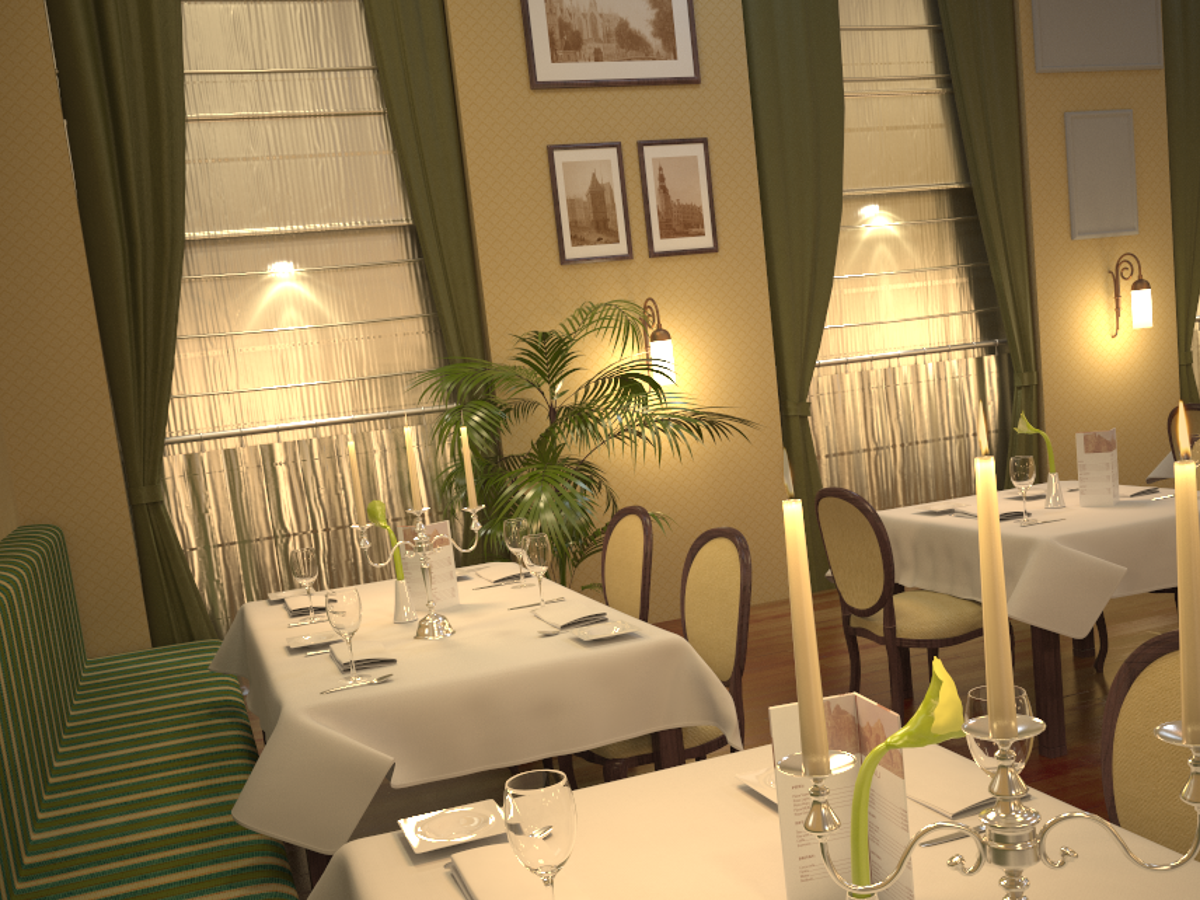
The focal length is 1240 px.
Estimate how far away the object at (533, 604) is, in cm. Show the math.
Endpoints: (508, 609), (565, 599)
Actual span ≈ 17.7 cm
Span in pixels = √((565 - 508)² + (609 - 599)²) = 58 px
Depth = focal length × actual span / span in pixels = 1240 × 17.7 / 58 = 378.4 cm
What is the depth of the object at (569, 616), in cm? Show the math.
Endpoints: (539, 619), (606, 607)
Actual span ≈ 19.6 cm
Span in pixels = √((606 - 539)² + (619 - 607)²) = 68 px
Depth = focal length × actual span / span in pixels = 1240 × 19.6 / 68 = 357.4 cm
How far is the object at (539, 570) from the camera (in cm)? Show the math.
Endpoints: (534, 533), (542, 605)
Actual span ≈ 21.6 cm
Span in pixels = √((542 - 534)² + (605 - 533)²) = 72 px
Depth = focal length × actual span / span in pixels = 1240 × 21.6 / 72 = 372.0 cm
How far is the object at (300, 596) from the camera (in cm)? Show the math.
Endpoints: (283, 601), (325, 600)
Actual span ≈ 14.6 cm
Span in pixels = √((325 - 283)² + (601 - 600)²) = 42 px
Depth = focal length × actual span / span in pixels = 1240 × 14.6 / 42 = 431.0 cm
